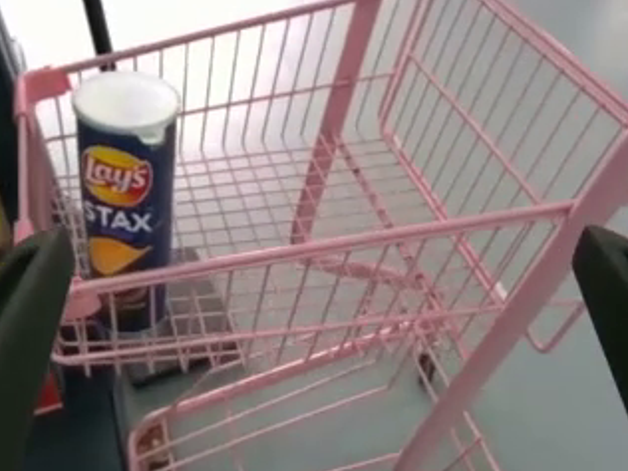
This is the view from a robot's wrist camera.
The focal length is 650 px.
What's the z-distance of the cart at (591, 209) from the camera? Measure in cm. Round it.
Maybe 45 cm.
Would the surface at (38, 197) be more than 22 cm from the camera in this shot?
Yes
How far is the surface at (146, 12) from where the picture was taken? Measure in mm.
I'd estimate 2293 mm.
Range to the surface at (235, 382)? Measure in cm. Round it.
It's about 115 cm away.
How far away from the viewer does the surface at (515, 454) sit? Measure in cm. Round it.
About 116 cm from the camera.
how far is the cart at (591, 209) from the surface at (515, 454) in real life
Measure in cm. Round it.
Looks like 83 cm.
